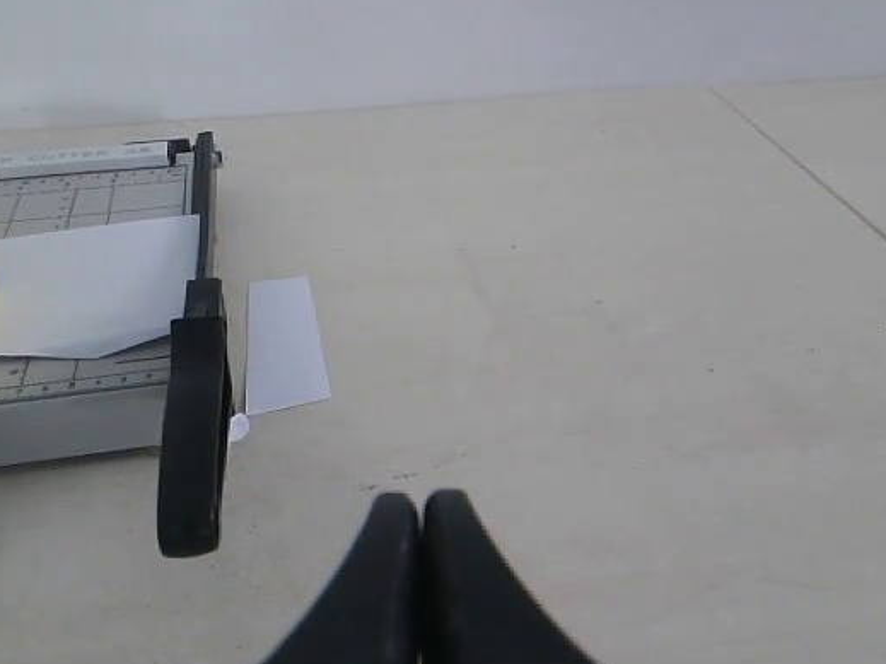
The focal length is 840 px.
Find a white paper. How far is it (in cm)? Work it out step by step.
Pixel: (284, 369)
Edges: (248, 350), (319, 336)
Span in the image = sqrt((319 - 248)^2 + (350 - 336)^2) = 72 px
Physical span ≈ 3.6 cm
Distance from the camera = focal length * physical span / span in the image = 840 * 3.6 / 72 = 42.0 cm
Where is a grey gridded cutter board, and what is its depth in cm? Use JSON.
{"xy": [0, 412], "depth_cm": 33.9}
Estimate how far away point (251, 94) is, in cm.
64.8
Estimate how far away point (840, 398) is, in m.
0.393
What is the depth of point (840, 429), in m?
0.378
